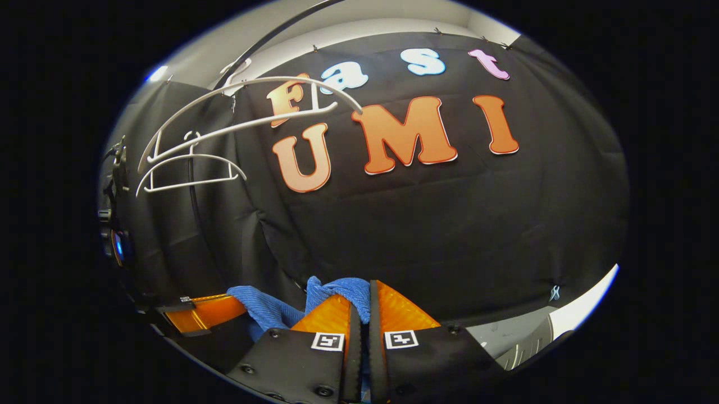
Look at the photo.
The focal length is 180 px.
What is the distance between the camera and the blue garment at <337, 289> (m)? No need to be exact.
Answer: About 0.11 meters.
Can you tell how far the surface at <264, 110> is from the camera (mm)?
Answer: 734 millimeters.
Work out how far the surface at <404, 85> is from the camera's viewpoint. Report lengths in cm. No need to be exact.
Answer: Close to 58 centimeters.
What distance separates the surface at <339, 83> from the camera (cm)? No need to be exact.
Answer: 65 centimeters, roughly.
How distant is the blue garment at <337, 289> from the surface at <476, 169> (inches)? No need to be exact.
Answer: Looks like 27 inches.
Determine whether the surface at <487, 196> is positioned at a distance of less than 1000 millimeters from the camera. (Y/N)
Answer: Y
